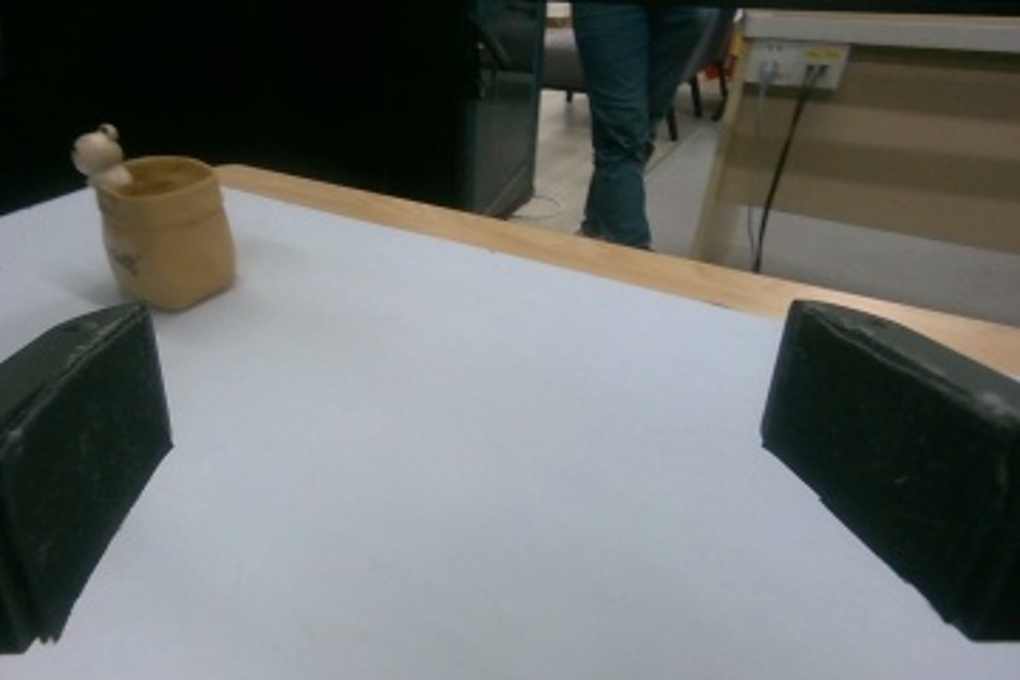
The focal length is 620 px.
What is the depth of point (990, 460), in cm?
6.3
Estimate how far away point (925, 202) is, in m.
1.253
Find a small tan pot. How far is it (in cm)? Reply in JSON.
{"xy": [165, 230], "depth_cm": 36.3}
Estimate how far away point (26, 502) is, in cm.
6.2
